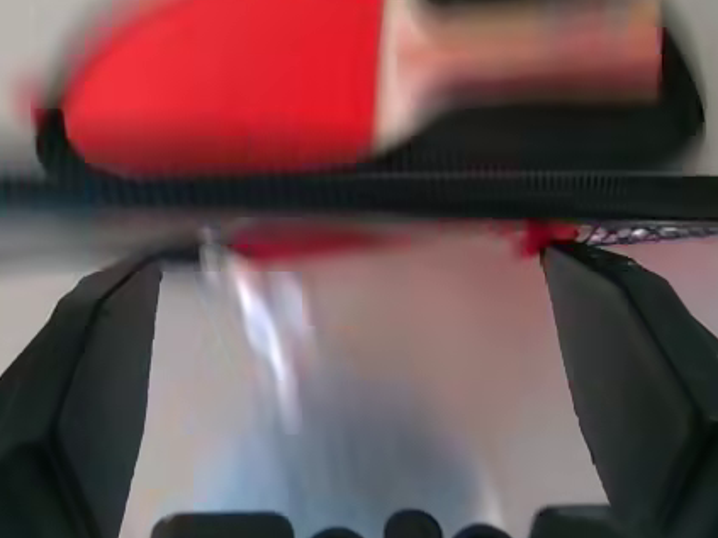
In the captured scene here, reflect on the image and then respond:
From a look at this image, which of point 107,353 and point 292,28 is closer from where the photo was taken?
point 107,353

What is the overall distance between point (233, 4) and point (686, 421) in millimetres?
297

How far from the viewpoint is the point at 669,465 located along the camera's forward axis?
0.271ft

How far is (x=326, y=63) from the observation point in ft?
0.954

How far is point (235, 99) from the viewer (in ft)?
0.939

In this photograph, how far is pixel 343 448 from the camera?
0.219m

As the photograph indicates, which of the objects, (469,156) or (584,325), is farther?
(469,156)

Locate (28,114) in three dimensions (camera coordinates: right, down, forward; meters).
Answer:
(-0.154, -0.072, 0.298)

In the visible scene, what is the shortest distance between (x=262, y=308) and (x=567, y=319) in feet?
0.475

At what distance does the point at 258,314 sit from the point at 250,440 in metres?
0.045

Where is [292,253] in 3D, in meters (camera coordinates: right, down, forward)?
(-0.025, -0.006, 0.249)

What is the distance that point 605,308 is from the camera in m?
0.102

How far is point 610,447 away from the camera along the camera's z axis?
98 mm

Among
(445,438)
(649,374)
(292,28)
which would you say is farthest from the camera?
(292,28)

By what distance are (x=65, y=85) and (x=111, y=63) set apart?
0.025 m

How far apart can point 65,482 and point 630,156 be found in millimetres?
232

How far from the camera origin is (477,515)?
0.207 m

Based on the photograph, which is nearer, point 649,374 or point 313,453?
point 649,374

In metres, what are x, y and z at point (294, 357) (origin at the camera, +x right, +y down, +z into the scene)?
(-0.023, 0.030, 0.234)

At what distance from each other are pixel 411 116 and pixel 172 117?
102mm

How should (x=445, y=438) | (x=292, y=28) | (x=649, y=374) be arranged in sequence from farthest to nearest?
1. (x=292, y=28)
2. (x=445, y=438)
3. (x=649, y=374)

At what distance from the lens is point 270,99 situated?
0.284m

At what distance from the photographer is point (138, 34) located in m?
0.310
